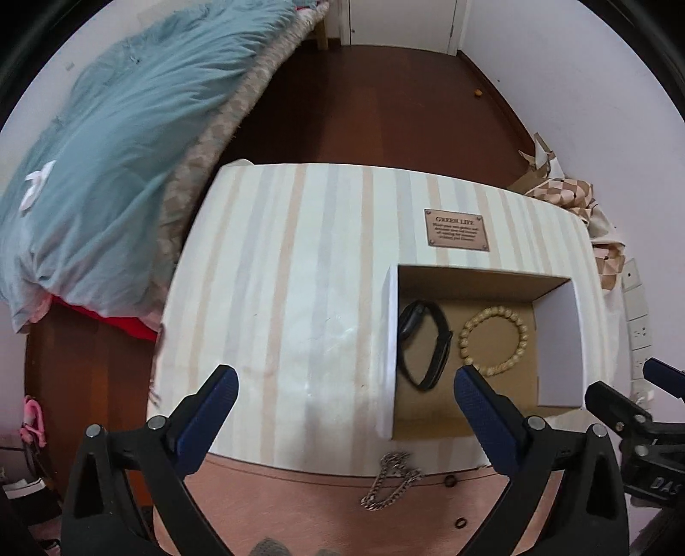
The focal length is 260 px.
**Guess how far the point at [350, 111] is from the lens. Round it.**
101 centimetres

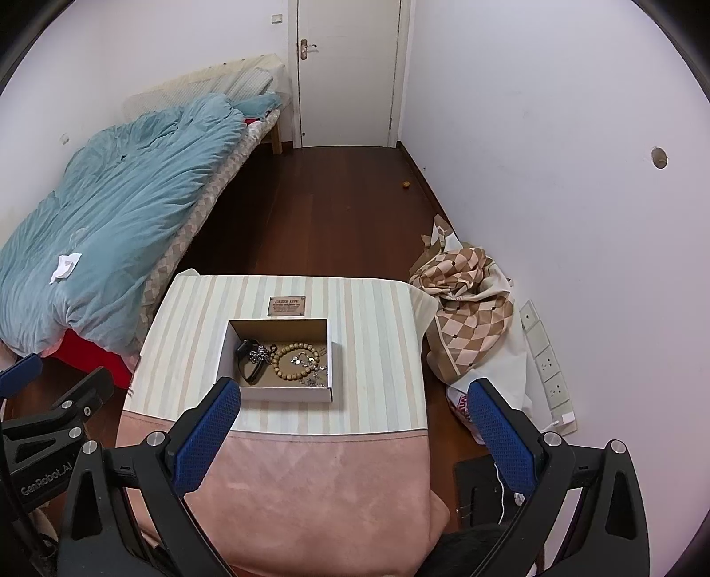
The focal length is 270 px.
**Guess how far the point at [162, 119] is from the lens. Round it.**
119 centimetres

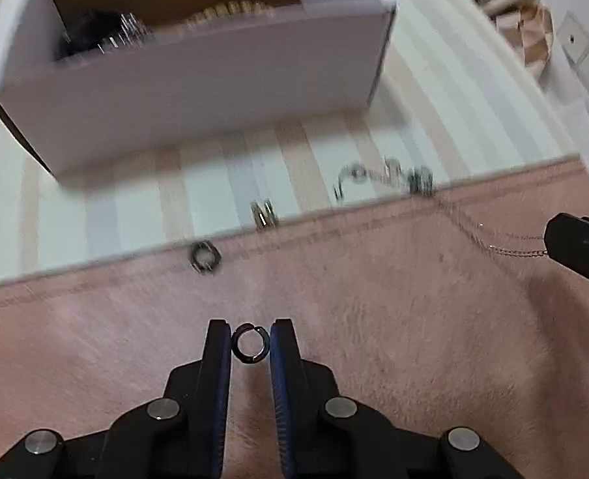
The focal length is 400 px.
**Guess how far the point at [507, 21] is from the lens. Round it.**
59 centimetres

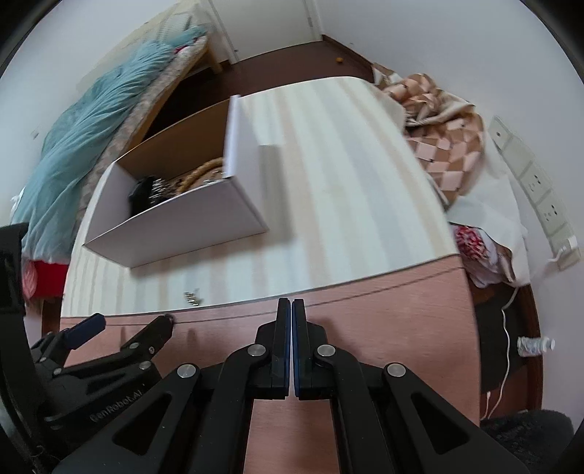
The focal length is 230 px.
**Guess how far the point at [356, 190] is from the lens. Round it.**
18 centimetres

